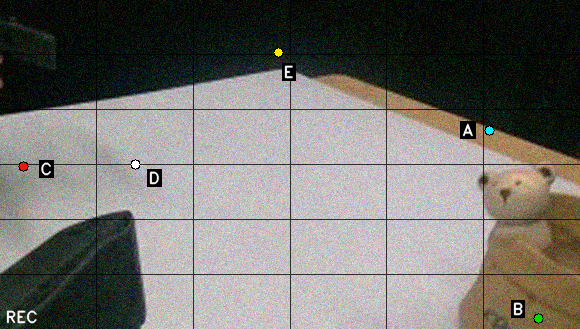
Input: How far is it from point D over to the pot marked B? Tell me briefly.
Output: approx 36.7 centimetres
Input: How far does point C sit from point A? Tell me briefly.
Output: Somewhere around 49.7 centimetres.
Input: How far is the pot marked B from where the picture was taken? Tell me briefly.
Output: About 19.7 centimetres.
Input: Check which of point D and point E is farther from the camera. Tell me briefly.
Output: It's point E.
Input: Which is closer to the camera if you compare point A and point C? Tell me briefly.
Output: Should be point C.
